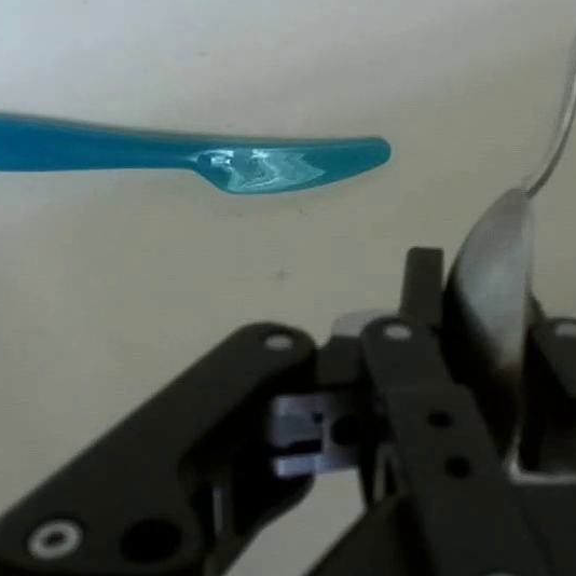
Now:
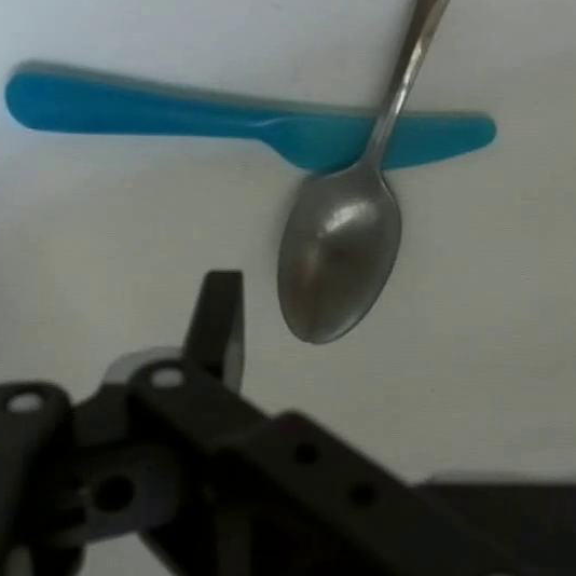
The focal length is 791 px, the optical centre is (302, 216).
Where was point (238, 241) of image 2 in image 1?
[178, 255]
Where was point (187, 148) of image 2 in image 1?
[128, 178]
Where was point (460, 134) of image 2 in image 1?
[361, 155]
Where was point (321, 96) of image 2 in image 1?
[242, 128]
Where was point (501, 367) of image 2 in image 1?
hidden
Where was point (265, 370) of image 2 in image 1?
hidden
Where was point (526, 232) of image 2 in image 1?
[424, 232]
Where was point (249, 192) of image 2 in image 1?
[185, 213]
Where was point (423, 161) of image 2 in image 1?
[332, 178]
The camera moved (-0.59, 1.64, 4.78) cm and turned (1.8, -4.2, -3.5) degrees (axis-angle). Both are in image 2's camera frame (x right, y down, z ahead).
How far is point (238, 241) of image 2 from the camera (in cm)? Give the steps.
In image 1: (178, 255)
Lens distortion: small
Corrected for the turn = (178, 255) rotated by (-1.8, 4.2, 3.5) degrees = (234, 274)
Disparity in y = 274 - 241 = 33 px
Pixels from centre = 274 - 216 = 58 px
Depth = (focal length * move down - pixels from centre * move ahead) / disparity = (791 * 1.64 - 58 * 4.78) / 33 = (1297.24 - 277.24) / 33 = 1020 / 33 = 30.9 cm
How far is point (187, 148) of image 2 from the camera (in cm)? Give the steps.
In image 1: (128, 178)
Lens distortion: small
Corrected for the turn = (128, 178) rotated by (-1.8, 4.2, 3.5) degrees = (190, 195)
Disparity in y = 195 - 148 = 47 px
Pixels from centre = 195 - 216 = -21 px
Depth = (focal length * move down - pixels from centre * move ahead) / disparity = (791 * 1.64 - (-21) * 4.78) / 47 = (1297.24 - (-100.38)) / 47 = 1397.62 / 47 = 29.7 cm
